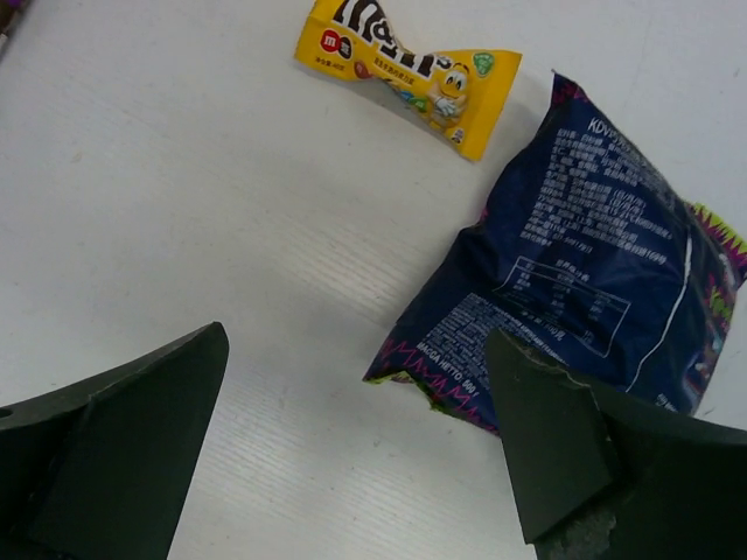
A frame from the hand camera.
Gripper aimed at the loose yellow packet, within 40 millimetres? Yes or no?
Yes.
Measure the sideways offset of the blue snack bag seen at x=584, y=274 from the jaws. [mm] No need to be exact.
115 to the right
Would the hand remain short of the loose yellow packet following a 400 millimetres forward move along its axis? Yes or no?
No.
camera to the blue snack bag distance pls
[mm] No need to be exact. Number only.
237
